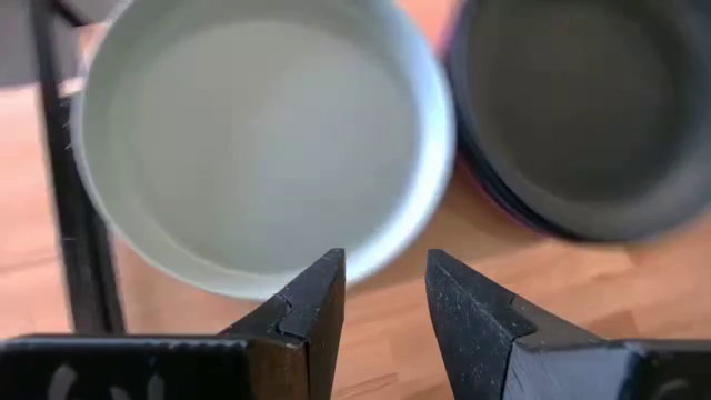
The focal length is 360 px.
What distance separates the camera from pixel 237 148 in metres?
0.21

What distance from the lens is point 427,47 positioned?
0.613 feet

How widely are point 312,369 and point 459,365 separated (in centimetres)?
3.8

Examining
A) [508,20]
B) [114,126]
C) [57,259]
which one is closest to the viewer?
[114,126]

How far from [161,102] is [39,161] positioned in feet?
0.79

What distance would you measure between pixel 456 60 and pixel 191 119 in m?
0.14

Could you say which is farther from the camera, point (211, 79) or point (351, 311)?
point (351, 311)

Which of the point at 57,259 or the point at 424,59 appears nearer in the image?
the point at 424,59

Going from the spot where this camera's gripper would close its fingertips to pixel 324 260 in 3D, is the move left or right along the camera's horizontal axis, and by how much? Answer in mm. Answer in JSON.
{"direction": "left", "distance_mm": 19}

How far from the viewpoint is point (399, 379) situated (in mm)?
356

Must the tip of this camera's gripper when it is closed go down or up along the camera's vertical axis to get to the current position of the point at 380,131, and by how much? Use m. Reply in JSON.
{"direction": "up", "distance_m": 0.062}

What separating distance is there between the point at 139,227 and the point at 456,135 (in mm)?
171

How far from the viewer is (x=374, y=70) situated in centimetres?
21.0

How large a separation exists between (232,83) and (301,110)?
0.04 metres

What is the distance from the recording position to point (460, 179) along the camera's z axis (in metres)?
0.39

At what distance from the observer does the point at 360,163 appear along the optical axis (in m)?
0.22

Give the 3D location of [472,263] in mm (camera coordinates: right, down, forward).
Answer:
(122, 64, 381)

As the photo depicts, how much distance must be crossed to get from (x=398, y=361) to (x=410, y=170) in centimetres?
22.6

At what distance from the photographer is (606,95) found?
0.22m

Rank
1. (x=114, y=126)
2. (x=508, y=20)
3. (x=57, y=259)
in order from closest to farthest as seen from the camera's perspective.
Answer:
(x=114, y=126) → (x=508, y=20) → (x=57, y=259)

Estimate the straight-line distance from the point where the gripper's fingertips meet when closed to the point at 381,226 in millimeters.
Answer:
107

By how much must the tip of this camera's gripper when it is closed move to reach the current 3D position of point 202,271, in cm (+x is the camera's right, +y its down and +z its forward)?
(-9.3, 1.7, 8.1)

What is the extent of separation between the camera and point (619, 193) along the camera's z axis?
21.2cm

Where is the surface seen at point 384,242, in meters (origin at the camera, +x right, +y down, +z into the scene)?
(0.016, 0.023, 0.209)

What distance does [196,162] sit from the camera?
198 mm

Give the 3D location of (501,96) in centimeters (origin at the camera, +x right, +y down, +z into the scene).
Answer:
(8.2, -6.1, 20.3)
